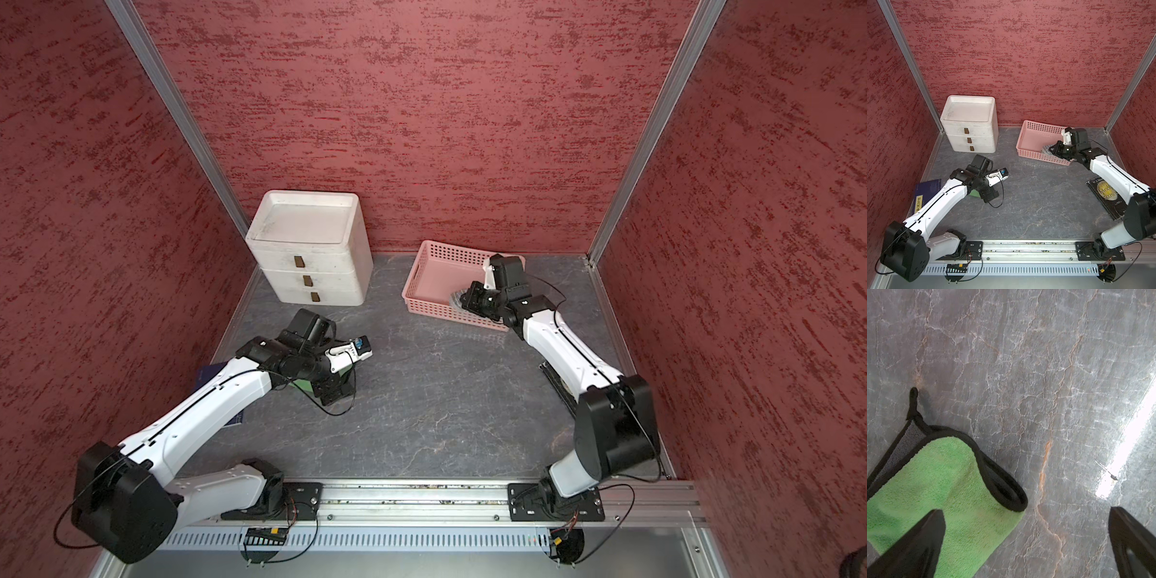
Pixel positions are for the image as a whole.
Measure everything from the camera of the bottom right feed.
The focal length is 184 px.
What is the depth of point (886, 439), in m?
0.225
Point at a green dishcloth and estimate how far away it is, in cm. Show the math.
Position in the image: (936, 486)
Edges: (881, 459), (1000, 544)
Size in the image = √((1000 - 881)² + (544 - 459)²) = 146 px
Physical size ≈ 15.7 cm
Distance from the camera = focal length × physical size / size in the image = 184 × 15.7 / 146 = 19.8 cm
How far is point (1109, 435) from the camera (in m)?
0.195
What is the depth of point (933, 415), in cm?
21.8
